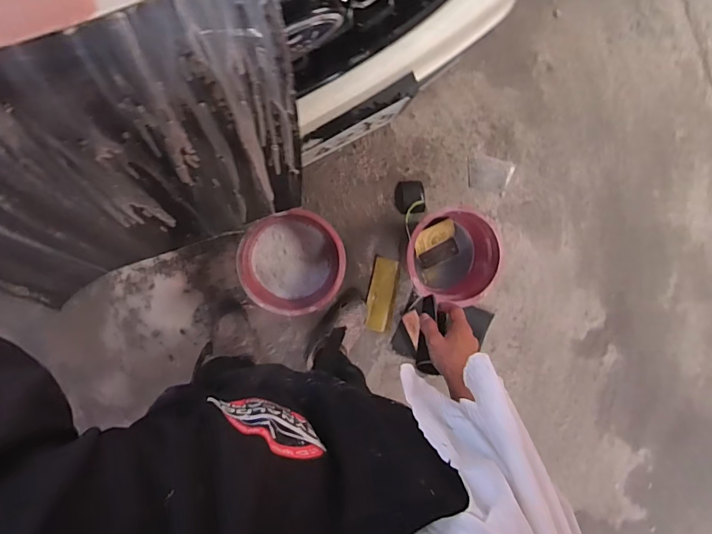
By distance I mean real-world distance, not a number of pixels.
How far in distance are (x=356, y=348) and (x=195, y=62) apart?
1.09 m

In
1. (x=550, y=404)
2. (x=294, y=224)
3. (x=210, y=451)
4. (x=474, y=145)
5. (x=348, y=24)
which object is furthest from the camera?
(x=550, y=404)

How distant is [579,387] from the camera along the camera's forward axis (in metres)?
1.64

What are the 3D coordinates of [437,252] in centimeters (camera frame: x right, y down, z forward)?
(25.1, -4.5, 135.7)

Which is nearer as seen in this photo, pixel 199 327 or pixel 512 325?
pixel 199 327

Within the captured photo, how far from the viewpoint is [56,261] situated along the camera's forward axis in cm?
72.7

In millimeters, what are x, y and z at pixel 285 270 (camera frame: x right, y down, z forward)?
(-204, 10, 1278)

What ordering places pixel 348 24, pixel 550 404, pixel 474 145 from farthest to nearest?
pixel 550 404 → pixel 474 145 → pixel 348 24

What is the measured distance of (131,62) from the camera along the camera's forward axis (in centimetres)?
46.1

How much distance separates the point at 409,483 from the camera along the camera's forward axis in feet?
0.85

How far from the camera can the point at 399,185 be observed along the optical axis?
1.41 meters

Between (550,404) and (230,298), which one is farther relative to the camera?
(550,404)

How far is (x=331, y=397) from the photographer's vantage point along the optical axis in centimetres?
37.9

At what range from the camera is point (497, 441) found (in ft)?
1.08

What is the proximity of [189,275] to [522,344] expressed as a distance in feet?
3.77

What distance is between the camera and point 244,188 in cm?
73.4

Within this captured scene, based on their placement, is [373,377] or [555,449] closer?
[373,377]

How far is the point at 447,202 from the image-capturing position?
1448mm

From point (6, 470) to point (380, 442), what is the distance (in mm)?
205

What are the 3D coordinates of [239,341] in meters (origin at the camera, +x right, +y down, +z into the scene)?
(-0.358, 0.230, 1.366)

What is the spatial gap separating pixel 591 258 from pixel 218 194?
1352mm

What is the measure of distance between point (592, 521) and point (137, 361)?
1791mm

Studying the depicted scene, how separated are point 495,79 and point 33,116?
4.304 feet
